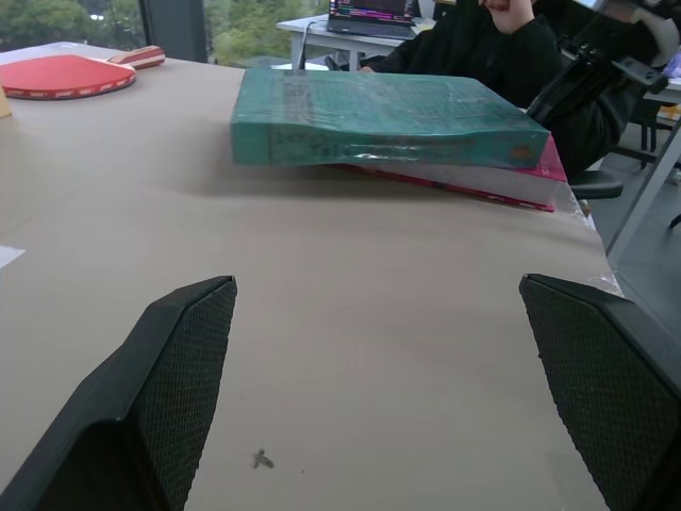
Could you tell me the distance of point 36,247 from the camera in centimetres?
23.4

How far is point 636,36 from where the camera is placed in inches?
11.00

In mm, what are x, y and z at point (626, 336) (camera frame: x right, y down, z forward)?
(45, 13, 66)

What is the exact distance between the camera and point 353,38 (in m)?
1.174

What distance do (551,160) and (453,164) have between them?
0.298ft

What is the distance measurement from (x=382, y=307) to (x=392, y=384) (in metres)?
0.049

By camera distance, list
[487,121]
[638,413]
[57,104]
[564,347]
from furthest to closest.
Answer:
1. [57,104]
2. [487,121]
3. [564,347]
4. [638,413]

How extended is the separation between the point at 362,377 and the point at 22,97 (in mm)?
481

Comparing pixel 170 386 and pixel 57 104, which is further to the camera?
pixel 57 104

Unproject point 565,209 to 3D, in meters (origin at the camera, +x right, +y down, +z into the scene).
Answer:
(0.177, -0.038, 0.329)

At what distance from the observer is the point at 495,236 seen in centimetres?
28.9

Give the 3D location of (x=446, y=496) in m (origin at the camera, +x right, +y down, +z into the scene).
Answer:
(0.035, 0.079, 0.137)

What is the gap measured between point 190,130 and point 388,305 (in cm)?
28.9

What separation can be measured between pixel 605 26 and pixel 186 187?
1.042ft

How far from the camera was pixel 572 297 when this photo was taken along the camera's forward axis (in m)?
0.081

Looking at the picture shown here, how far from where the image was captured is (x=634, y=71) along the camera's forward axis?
289 mm

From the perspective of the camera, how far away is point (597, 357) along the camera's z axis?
0.072m

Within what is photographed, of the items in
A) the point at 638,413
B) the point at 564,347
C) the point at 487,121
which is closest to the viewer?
the point at 638,413

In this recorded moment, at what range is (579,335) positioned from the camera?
3.08 inches

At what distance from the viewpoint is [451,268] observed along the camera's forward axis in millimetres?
252

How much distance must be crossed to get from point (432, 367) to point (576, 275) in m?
0.136

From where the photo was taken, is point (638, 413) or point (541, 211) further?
point (541, 211)

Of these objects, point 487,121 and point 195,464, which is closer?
point 195,464
